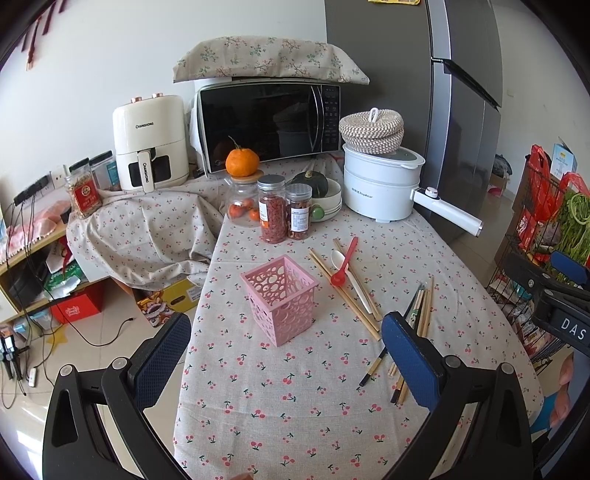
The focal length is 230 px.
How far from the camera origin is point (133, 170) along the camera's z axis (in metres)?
0.516

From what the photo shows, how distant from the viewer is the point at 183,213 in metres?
0.605

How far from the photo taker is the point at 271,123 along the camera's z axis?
1.953ft

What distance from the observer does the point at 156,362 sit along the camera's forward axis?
0.234 feet

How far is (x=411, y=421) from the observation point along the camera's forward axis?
200 millimetres

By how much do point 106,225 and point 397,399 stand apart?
783 mm

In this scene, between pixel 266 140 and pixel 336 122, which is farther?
pixel 336 122

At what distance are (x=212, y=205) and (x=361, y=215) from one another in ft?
1.468

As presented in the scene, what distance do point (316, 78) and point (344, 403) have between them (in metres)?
0.779

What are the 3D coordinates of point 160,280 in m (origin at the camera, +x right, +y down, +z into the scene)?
(-0.415, 0.100, 0.652)

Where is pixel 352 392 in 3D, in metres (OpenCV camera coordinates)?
(0.087, 0.193, 0.253)

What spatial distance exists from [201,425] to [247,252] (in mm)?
365

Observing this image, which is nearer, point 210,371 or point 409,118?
point 210,371

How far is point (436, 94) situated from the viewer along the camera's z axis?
1.505 ft

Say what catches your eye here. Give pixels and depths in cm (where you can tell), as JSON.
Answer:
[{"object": "red spoon", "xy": [344, 261], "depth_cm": 45.1}, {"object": "orange", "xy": [242, 163], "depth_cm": 49.8}, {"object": "pink perforated utensil holder", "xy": [280, 298]}, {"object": "white spoon", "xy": [355, 283], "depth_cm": 40.2}]

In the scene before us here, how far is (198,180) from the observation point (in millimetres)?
640

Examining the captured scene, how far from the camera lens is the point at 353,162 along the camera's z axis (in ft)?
1.769

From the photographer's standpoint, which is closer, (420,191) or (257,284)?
(257,284)
